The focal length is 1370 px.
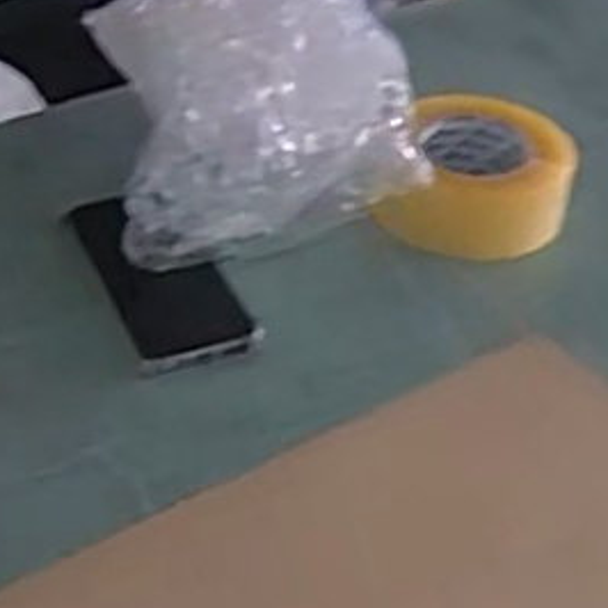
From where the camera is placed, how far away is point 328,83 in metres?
0.956

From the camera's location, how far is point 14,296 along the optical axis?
0.909 meters

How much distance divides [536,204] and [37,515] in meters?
0.416

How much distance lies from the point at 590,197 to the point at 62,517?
0.456 m

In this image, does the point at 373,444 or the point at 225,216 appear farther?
the point at 225,216

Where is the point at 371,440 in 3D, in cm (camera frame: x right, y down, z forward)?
(3.7, 7.5, 76.5)

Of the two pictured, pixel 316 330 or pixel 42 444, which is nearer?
pixel 42 444

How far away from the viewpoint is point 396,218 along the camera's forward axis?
94.8 cm

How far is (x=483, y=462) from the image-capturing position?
2.430 ft

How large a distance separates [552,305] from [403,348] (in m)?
0.102

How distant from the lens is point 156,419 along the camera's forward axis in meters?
0.818

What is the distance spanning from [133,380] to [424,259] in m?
0.225

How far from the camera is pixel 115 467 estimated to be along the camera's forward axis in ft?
2.583

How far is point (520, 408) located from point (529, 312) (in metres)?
0.145

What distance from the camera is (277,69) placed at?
950mm

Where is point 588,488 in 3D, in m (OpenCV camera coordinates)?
(0.149, 0.097, 0.739)

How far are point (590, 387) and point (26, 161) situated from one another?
18.49 inches

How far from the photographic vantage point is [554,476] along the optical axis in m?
0.741

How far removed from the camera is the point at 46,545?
2.419 feet

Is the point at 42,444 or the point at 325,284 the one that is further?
the point at 325,284

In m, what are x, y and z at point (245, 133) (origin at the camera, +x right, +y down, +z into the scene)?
(-0.040, -0.117, 0.932)
